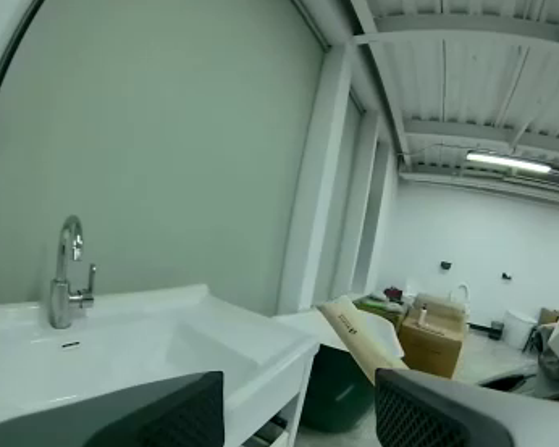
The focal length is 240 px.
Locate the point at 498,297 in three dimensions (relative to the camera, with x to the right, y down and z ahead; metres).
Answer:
(3.828, 1.232, 3.147)

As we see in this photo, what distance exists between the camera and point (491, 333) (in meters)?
2.98

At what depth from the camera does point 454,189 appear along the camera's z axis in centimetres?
376.2

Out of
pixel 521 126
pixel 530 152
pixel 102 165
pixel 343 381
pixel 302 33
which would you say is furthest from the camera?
pixel 530 152

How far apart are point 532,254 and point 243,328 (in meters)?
5.04

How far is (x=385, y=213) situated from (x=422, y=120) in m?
1.43

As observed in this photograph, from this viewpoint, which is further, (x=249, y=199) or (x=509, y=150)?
(x=509, y=150)

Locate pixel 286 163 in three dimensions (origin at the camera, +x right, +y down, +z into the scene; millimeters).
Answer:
(41, -371, 1503)

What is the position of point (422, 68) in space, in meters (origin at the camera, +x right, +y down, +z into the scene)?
(1.331, -1.563, 1.960)

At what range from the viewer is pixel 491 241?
131.45 inches

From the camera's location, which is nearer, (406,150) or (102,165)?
(102,165)

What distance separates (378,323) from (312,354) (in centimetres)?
139.7

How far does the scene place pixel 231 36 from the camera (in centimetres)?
98.4

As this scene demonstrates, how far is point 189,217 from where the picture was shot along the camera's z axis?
97.5 cm

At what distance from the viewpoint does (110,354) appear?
1.498 ft

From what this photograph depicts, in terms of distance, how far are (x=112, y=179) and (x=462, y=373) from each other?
3.37 metres

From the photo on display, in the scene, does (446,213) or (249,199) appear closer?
(249,199)

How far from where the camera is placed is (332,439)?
1.00m

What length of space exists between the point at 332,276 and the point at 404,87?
2237 mm

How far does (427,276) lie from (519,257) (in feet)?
5.77

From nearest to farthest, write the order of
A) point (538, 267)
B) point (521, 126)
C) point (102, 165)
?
point (102, 165)
point (521, 126)
point (538, 267)

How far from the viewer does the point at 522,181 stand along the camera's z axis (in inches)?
110.16

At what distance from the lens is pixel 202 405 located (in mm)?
73
